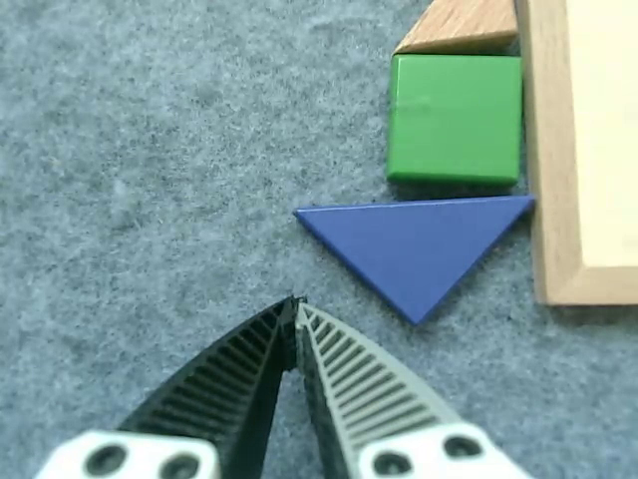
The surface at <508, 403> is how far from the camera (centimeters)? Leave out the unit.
12.1
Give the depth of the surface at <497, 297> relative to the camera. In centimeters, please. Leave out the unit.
12.3
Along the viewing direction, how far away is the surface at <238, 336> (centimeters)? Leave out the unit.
10.5
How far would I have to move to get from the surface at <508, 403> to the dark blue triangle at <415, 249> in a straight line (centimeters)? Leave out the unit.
4.9
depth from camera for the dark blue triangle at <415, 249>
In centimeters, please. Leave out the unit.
11.6
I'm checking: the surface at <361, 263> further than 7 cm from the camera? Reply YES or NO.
YES.
